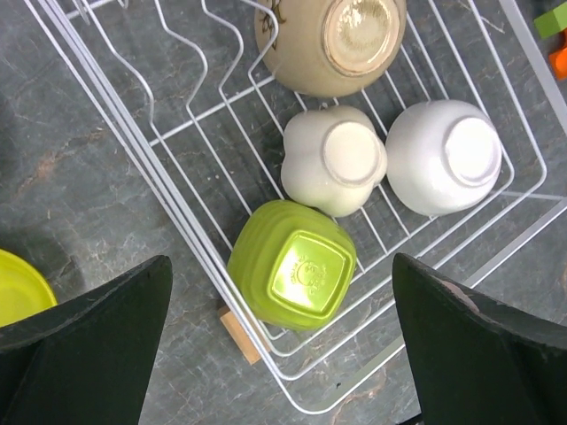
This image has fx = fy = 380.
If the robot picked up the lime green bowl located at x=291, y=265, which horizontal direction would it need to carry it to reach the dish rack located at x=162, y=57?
left
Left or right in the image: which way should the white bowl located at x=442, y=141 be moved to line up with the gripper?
left
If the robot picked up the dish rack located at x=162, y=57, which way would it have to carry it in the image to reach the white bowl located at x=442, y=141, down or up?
down
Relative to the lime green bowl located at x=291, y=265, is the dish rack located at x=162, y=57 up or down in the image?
up
